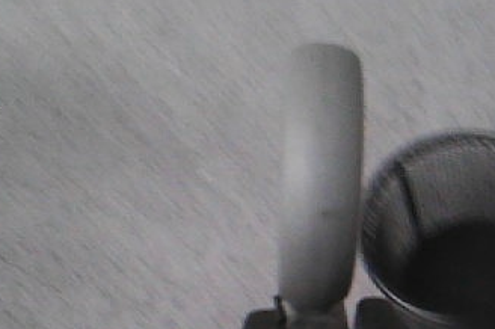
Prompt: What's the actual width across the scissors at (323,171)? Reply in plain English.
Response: Roughly 0.010 m.

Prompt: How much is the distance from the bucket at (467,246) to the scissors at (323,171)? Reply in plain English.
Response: Straight line: 0.318 m.

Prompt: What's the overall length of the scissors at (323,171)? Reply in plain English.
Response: It measures roughly 0.036 m.

